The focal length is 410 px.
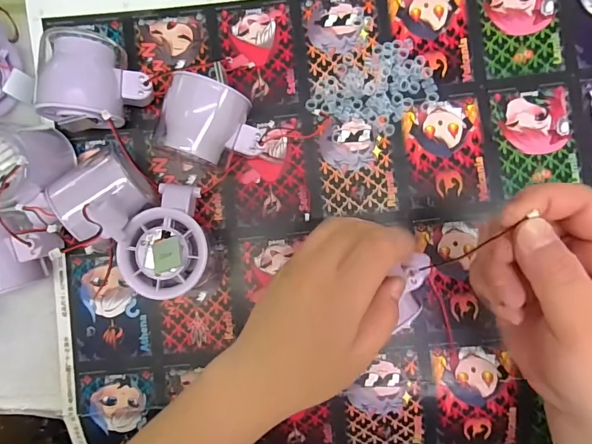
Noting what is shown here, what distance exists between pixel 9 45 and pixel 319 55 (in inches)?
9.32

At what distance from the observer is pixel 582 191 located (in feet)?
0.657

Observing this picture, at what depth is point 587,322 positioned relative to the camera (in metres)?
0.186

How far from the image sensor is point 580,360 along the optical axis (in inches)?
7.41

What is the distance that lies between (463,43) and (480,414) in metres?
0.277

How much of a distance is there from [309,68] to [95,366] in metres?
0.286

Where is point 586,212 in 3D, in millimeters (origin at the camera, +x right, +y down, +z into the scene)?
(133, -4, 200)

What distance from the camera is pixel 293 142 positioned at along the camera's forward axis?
1.062 ft

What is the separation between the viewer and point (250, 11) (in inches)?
12.94

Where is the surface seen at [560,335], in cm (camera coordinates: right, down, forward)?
(11.7, 5.0, 19.2)

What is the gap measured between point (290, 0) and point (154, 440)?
1.099ft

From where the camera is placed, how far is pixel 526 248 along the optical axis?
199mm

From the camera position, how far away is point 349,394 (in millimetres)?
309

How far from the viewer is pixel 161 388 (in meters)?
0.313

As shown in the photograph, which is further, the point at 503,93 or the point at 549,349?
the point at 503,93

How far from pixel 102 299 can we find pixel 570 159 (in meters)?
0.369

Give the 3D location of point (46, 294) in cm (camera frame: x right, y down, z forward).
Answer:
(-19.8, 5.8, 31.6)

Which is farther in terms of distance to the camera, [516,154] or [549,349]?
[516,154]

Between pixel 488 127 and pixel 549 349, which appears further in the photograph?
pixel 488 127

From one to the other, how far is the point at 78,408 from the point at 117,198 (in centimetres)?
17.4

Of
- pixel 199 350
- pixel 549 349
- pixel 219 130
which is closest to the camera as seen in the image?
pixel 549 349

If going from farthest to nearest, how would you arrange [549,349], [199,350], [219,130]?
1. [199,350]
2. [219,130]
3. [549,349]

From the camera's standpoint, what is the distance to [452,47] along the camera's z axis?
1.069ft
